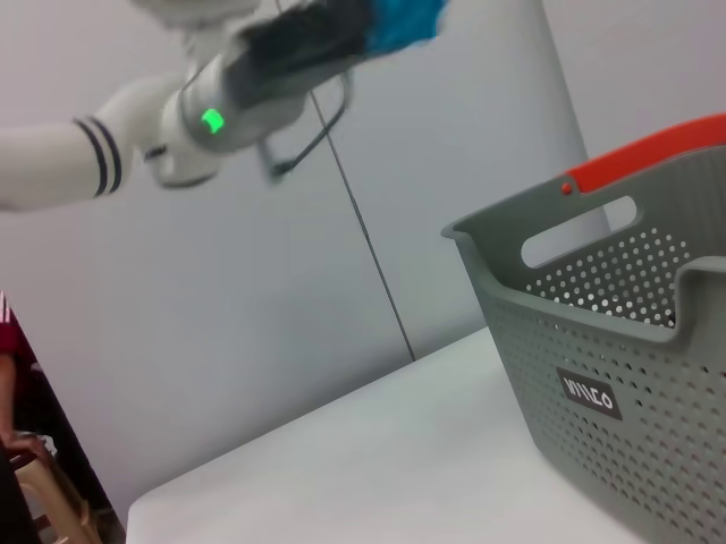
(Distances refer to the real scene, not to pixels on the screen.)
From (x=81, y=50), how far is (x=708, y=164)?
2.066ft

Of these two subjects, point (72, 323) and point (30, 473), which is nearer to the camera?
point (72, 323)

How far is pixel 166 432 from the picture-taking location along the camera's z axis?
2.667ft

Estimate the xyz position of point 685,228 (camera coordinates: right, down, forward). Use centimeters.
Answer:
(27.3, -4.0, 60.1)

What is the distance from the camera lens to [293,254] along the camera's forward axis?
829mm

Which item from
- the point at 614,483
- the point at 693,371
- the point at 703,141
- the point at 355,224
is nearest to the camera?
the point at 693,371

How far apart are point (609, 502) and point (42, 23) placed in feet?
2.30

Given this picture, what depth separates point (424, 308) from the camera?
0.88m

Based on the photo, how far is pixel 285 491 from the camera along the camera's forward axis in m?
0.66

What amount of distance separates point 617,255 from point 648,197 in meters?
0.06

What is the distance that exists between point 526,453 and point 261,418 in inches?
15.01

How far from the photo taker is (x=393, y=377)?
0.83m

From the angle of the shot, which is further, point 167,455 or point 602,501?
point 167,455

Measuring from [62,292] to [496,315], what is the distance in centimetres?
51.6

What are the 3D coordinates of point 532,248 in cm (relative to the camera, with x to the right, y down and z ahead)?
(21.3, -3.3, 90.0)

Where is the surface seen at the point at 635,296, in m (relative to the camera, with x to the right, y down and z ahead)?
(0.232, 0.019, 0.603)

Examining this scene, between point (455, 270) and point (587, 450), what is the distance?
18.33 inches

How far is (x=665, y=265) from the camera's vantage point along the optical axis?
604 mm

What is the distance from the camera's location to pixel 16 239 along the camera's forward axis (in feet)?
2.47

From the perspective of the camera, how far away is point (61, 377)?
782 millimetres

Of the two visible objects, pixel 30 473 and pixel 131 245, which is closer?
pixel 131 245

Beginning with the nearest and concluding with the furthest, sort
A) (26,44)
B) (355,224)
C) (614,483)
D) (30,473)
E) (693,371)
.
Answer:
(693,371), (614,483), (26,44), (355,224), (30,473)

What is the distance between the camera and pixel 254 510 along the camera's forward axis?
2.109 ft
